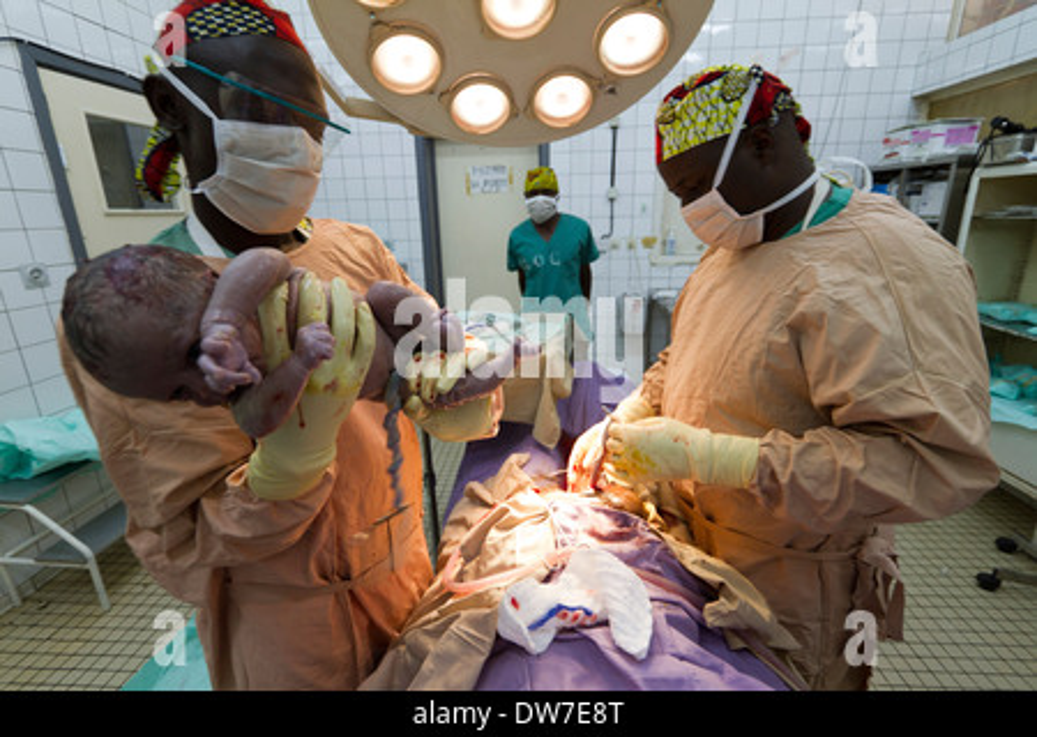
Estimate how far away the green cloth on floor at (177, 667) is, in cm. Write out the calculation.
Endpoints: (120, 689), (210, 689)
Physical size: about 34.9 cm
Size in the image = 210 - 120 = 90 px
Focal length: about 490 px
Distance = focal length * physical size / size in the image = 490 * 34.9 / 90 = 190.0 cm
